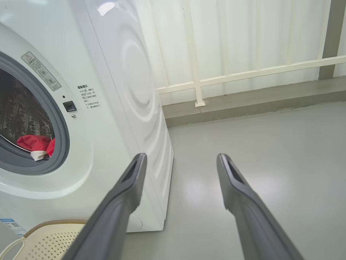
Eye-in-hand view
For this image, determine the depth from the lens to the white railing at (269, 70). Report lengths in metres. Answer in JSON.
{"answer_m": 1.115}
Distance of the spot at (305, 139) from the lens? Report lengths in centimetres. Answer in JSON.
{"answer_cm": 81.7}
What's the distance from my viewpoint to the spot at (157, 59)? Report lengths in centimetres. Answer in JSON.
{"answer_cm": 117.6}
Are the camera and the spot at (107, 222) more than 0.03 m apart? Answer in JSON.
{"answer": true}
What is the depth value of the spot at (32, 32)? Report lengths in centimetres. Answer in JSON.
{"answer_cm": 30.1}
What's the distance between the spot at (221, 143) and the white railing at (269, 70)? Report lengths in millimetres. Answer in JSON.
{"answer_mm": 599}
